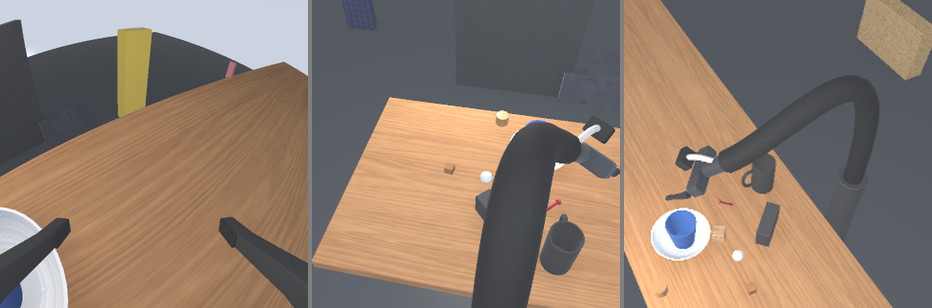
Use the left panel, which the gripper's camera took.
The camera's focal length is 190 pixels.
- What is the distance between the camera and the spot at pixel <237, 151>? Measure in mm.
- 266 millimeters
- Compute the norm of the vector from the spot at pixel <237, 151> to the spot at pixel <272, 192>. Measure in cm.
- 8.3 centimeters
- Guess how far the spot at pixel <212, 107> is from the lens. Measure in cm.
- 34.4 centimeters
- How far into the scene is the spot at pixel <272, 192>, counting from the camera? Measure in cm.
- 21.8 centimeters
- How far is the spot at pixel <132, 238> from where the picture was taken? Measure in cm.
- 16.5 centimeters
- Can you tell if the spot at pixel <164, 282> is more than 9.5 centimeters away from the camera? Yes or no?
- yes
